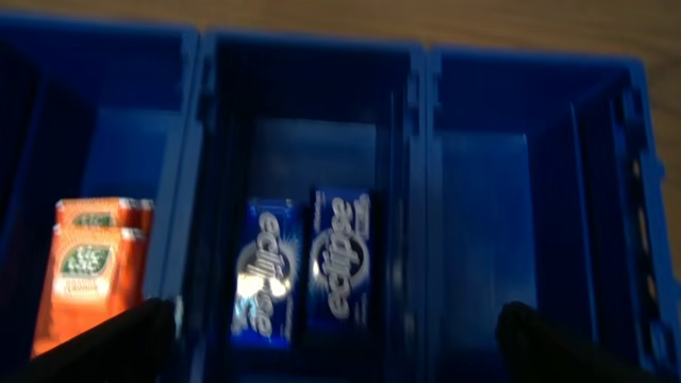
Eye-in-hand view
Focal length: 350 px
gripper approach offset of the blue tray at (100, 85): 12.3 cm.
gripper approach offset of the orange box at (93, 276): 4.6 cm.
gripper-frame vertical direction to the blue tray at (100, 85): Up.
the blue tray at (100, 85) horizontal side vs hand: Left.
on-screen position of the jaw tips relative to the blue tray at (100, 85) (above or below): Below.
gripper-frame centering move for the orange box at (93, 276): 11.3 cm left, then 3.3 cm down.
